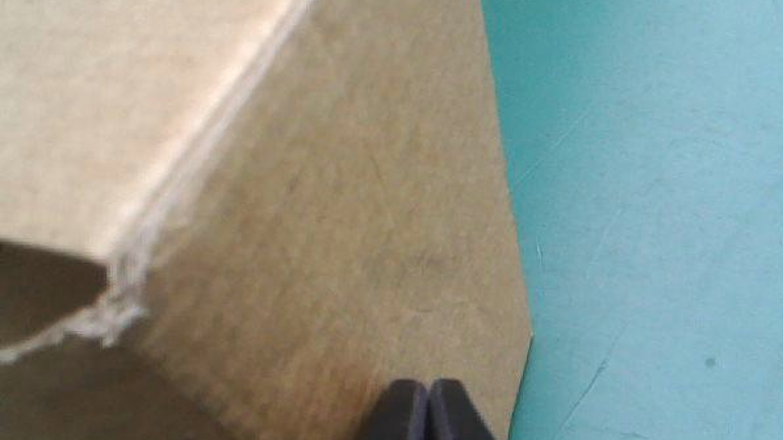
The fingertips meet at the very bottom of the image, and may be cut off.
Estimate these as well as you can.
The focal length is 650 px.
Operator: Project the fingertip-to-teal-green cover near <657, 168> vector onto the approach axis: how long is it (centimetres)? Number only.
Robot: 16.2
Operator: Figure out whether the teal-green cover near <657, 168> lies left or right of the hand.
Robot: right
